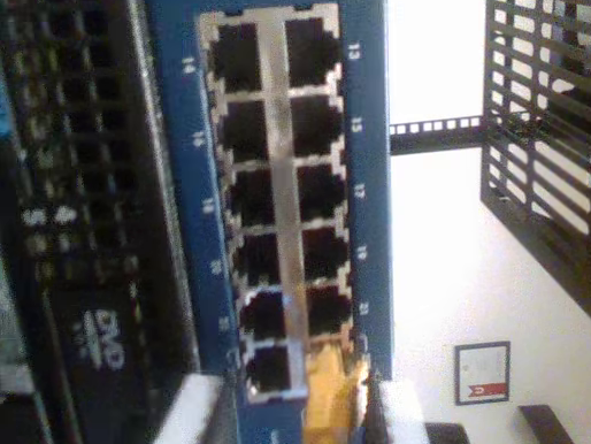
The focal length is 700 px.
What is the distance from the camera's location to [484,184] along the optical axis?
0.57m

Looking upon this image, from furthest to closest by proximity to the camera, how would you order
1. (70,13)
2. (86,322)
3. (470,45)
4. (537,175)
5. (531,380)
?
1. (531,380)
2. (470,45)
3. (537,175)
4. (86,322)
5. (70,13)

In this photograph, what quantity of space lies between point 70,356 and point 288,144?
61mm

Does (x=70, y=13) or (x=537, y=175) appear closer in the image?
(x=70, y=13)

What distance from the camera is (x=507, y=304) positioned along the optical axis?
2666 mm

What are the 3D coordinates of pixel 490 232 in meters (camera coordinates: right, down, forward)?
(0.724, 0.041, 2.603)

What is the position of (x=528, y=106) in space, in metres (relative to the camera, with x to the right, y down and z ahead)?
(0.154, -0.076, 0.467)

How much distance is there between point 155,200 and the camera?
0.13m

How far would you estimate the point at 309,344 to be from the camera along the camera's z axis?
159 millimetres

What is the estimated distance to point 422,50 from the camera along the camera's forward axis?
251.4cm

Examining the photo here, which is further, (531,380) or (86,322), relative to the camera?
(531,380)

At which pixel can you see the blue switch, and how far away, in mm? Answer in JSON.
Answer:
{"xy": [183, 139], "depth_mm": 137}

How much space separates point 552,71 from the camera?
1.386ft

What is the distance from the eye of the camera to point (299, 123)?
5.55 inches

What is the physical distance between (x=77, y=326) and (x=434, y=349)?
2680mm

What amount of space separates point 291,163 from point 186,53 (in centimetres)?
2.9

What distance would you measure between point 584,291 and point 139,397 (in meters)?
0.32

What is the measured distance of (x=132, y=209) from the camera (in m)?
0.13
